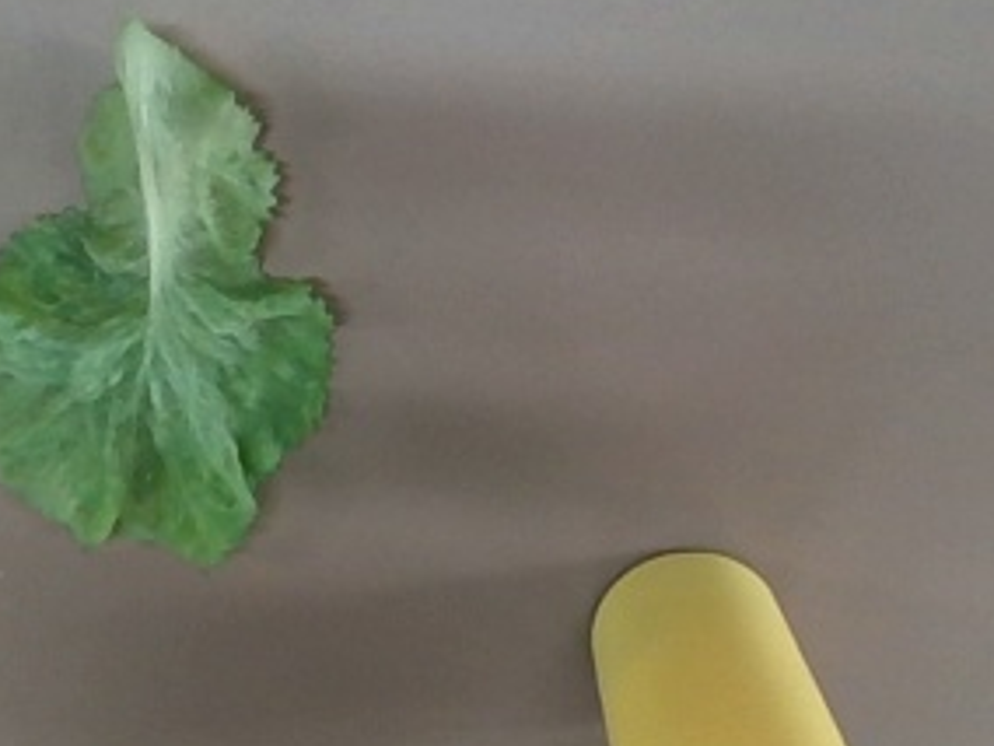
Suppose the picture is rotated 270 degrees counterclockwise. Is the leaf located at <134, 380> then in the top or bottom half?
[A] top
[B] bottom
=> [A]
Consider two statements: the yellow squeeze bottle located at <715, 719> is to the right of the leaf located at <134, 380>, and the yellow squeeze bottle located at <715, 719> is to the left of the leaf located at <134, 380>. Which statement holds, the first claim or the second claim?
[A] the first claim
[B] the second claim
=> [A]
